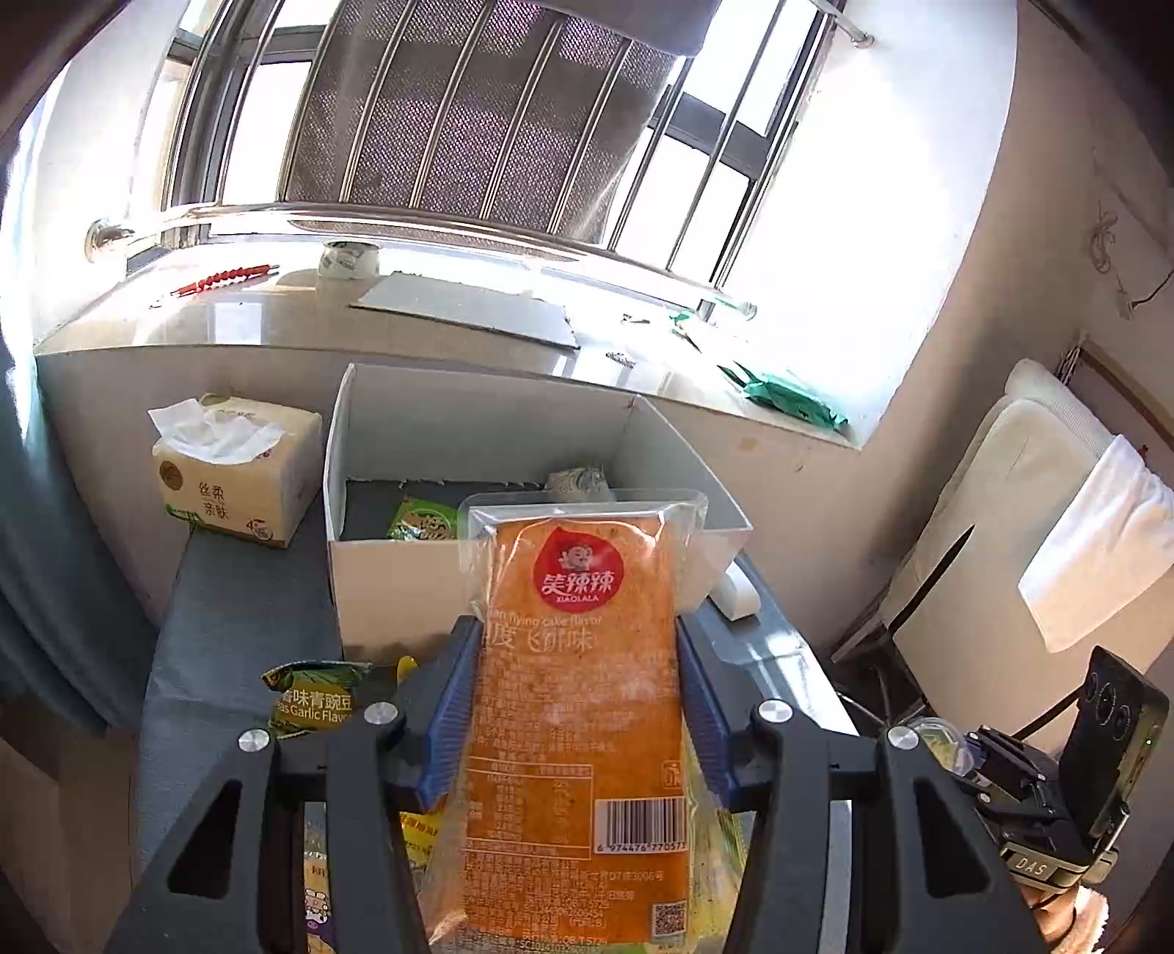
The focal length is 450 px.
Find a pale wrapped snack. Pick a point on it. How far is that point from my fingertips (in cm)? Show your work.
Where the fingertips would meet: at (577, 626), depth ≈ 13.1 cm
Pale wrapped snack: at (579, 481), depth ≈ 43.9 cm
Forward = object depth - fingertip depth = 43.9 - 13.1 = 30.8 cm
Right of the fingertips ≈ 0.1 cm
Down from the fingertips ≈ -6.1 cm
Distance = sqrt(forward^2 + right^2 + down^2) = sqrt(30.8^2 + 0.1^2 + (-6.1)^2) = 31.4 cm
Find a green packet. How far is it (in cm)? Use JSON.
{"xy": [422, 523], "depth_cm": 36.4}
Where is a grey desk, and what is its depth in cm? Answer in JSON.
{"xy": [235, 601], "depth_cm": 25.5}
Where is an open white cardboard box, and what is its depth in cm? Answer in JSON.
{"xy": [382, 587], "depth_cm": 21.8}
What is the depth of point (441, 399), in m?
0.374
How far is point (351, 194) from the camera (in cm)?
56.2
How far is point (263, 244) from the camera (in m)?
0.594
